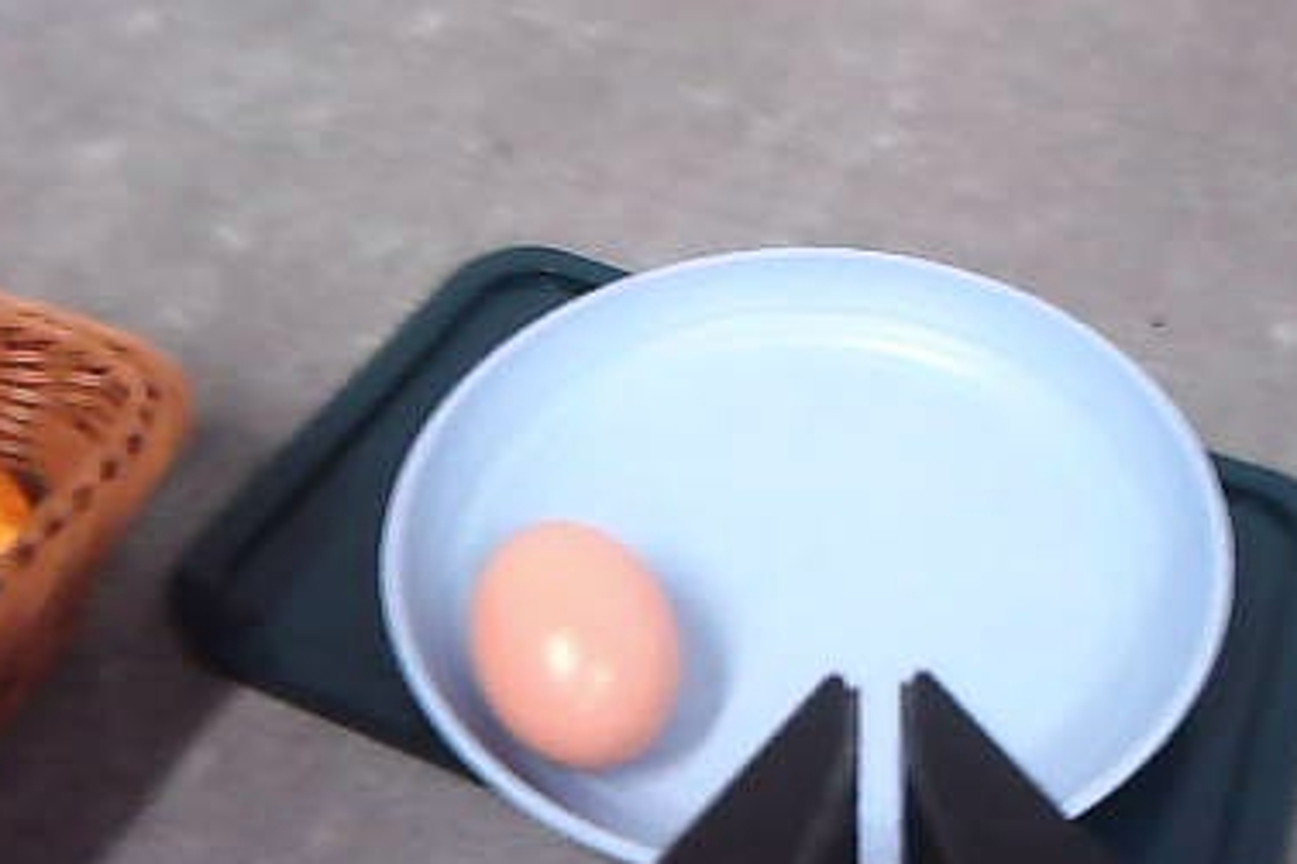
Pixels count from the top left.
So in this shot, is the plate located at column 879, row 469 right or left of the black tray located at column 273, row 590?
(A) right
(B) left
Answer: (A) right
Does the basket located at column 36, row 387 need to move down or up in the image so that it reaches the egg?
(A) down
(B) up
Answer: (A) down
Hey, can you tell me if the egg is narrower than 3cm?
(A) No
(B) Yes
Answer: (A) No
Camera directions only: what left/right, up/down and forward/back move takes the basket located at column 36, row 387 to the black tray located at column 273, row 590?
(A) right: 5.0cm, then up: 5.0cm, then forward: 1.5cm
(B) left: 5.0cm, then down: 5.0cm, then forward: 1.5cm
(C) right: 5.0cm, then down: 5.0cm, then forward: 1.5cm
(D) left: 5.0cm, then up: 5.0cm, then forward: 1.5cm
Answer: (C) right: 5.0cm, then down: 5.0cm, then forward: 1.5cm
To land on the plate located at column 879, row 469, should the egg move up or down on screen?
(A) down
(B) up
Answer: (B) up
The plate located at column 879, row 469 is the target. Which way does the egg have to move in the image to reach it, right or left?
(A) right
(B) left
Answer: (A) right
